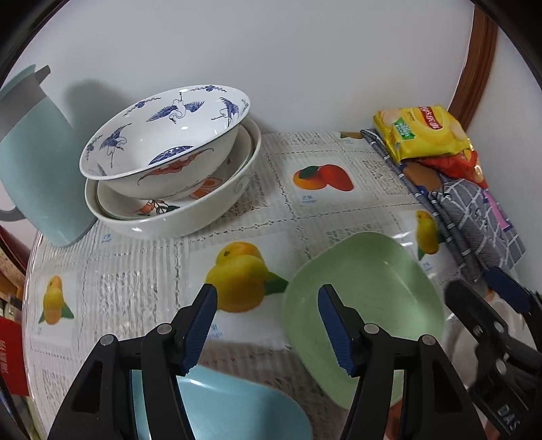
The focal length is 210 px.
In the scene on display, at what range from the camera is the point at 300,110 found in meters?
0.299

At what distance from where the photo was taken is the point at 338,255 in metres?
0.176

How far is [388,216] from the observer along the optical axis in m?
0.228

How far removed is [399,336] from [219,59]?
0.387 metres

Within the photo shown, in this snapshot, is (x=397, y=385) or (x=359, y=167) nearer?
(x=397, y=385)

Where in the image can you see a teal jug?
(30, 162)

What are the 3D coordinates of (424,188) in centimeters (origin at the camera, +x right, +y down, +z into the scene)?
(24.1, -7.2, 24.7)

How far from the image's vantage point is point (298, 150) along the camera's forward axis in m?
0.292

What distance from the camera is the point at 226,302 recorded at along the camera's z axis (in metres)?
0.165

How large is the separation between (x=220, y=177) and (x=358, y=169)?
0.205 meters

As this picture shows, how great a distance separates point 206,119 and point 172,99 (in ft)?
0.190

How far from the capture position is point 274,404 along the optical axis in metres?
0.107

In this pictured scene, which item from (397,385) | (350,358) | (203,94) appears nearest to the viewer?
(350,358)

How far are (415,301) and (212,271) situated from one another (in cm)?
20.5

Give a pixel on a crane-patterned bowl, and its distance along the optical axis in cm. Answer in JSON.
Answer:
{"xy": [162, 142], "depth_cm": 22.6}

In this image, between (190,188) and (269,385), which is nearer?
(269,385)

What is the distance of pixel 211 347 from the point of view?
0.479ft

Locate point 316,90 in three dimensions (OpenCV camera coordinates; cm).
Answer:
(8.0, -23.7, 27.2)

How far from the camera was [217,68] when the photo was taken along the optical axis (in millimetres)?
210
